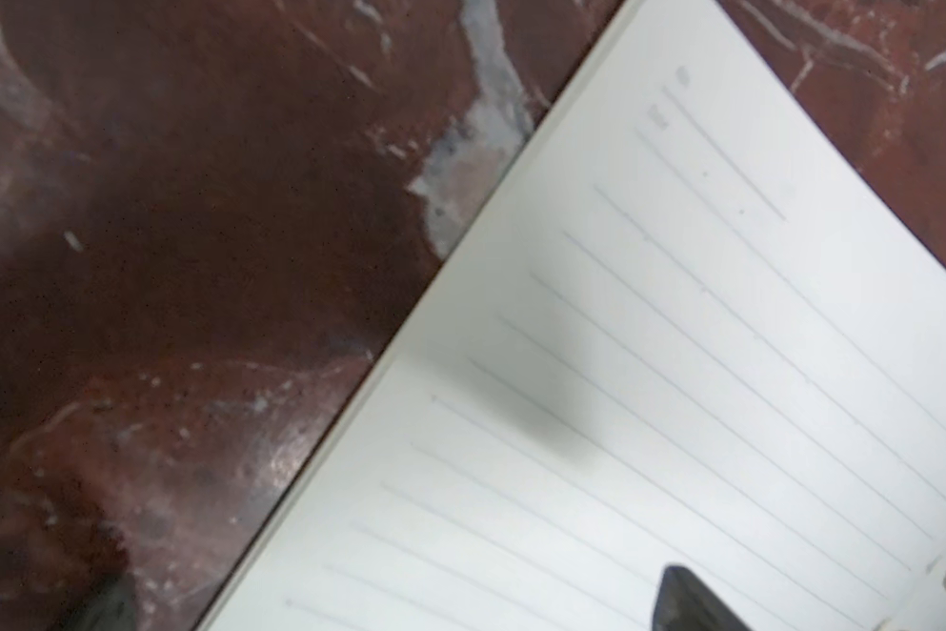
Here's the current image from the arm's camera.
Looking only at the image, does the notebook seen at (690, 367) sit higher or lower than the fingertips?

higher

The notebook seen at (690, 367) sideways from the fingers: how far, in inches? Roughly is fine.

right by 2 in

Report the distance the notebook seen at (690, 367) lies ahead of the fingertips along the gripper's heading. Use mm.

about 30 mm

